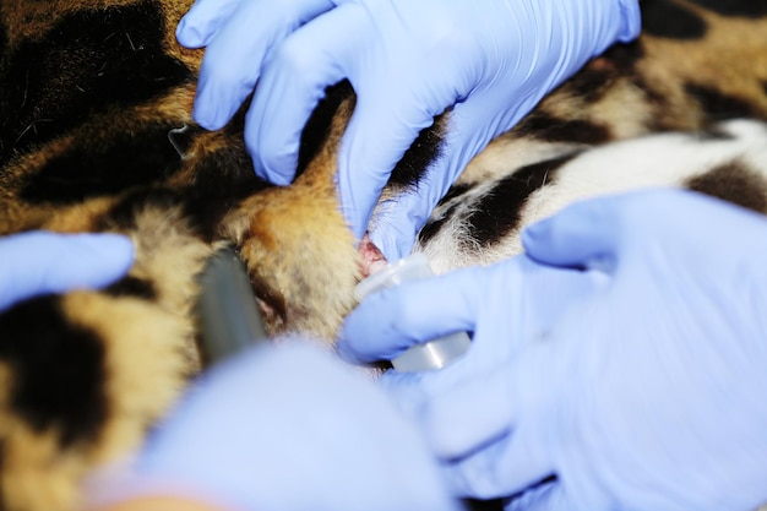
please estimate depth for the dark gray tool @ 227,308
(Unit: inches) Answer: 17.9
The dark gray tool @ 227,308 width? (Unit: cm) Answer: 2.8
